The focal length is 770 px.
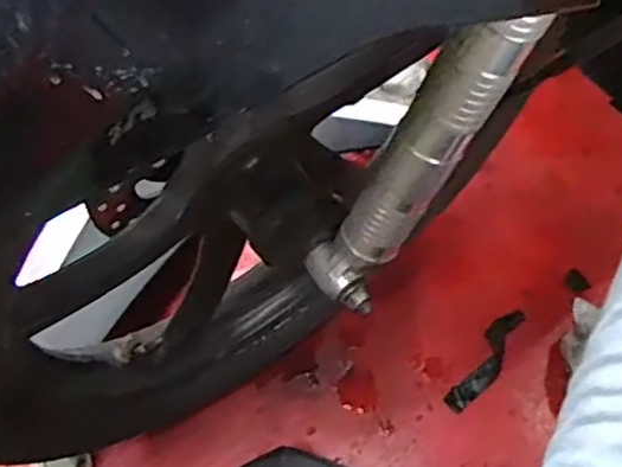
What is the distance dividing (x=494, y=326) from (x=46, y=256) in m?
0.388

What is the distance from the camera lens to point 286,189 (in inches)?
18.28

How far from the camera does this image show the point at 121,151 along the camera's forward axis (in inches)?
16.62

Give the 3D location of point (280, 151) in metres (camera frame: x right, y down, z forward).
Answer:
(-0.019, -0.050, 0.468)

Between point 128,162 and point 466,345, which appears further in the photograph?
point 466,345

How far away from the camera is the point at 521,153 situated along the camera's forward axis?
73.8cm

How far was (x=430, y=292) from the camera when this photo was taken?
0.697 metres

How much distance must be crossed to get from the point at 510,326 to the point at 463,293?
49 mm

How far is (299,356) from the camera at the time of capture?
0.681m

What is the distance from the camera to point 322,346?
68.4 centimetres

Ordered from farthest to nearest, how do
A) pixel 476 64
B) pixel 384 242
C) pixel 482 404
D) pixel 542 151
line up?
pixel 542 151
pixel 482 404
pixel 384 242
pixel 476 64

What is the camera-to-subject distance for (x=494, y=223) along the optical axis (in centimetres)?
71.5

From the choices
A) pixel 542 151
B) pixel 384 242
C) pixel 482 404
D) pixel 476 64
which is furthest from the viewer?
pixel 542 151

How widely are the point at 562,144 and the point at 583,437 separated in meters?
0.495

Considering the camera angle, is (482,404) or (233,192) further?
(482,404)

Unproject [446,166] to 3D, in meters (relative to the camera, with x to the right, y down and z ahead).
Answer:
(0.065, -0.032, 0.374)

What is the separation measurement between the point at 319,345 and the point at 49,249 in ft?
0.805

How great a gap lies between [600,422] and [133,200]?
302 mm

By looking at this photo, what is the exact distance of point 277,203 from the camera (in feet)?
1.513

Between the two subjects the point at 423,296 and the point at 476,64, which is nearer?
the point at 476,64

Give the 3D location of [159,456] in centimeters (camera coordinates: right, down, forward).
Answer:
(-12.6, 18.5, 63.9)

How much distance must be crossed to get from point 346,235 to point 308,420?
0.277 metres

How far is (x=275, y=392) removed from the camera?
2.178ft
